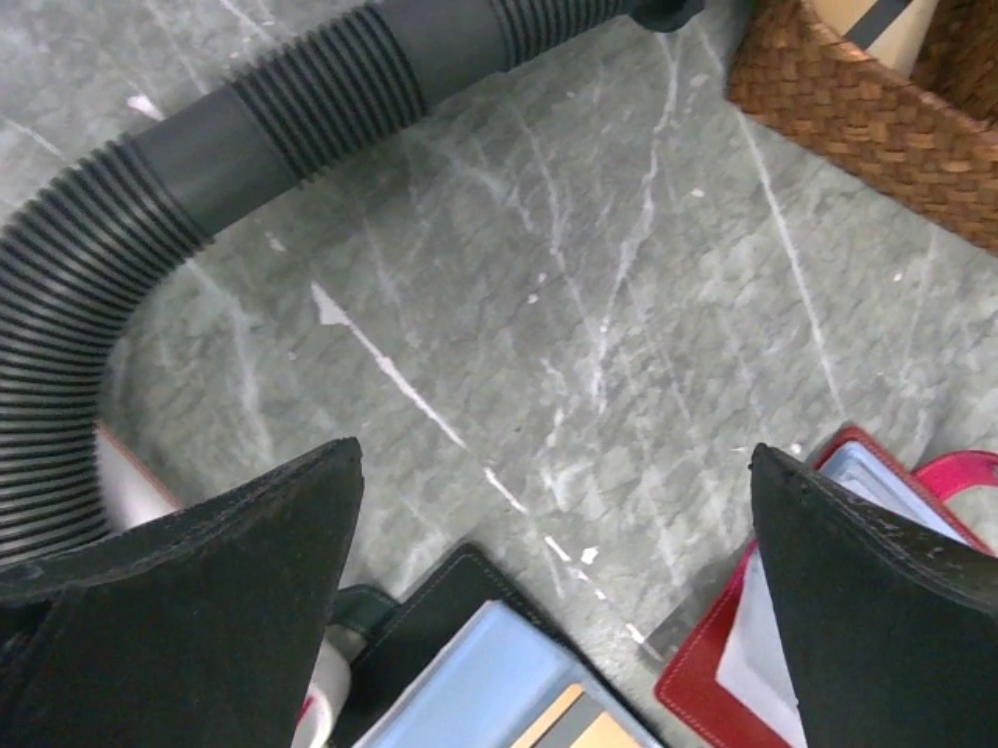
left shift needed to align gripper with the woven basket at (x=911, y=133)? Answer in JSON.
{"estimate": false}
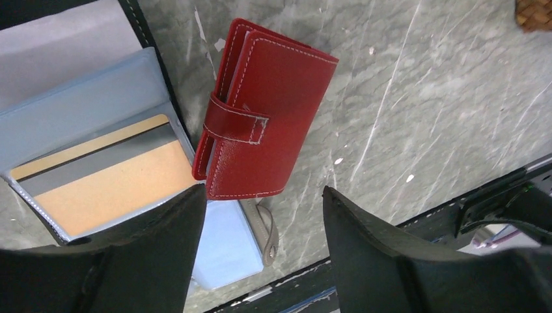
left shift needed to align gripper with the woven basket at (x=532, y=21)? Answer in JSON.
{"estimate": false}
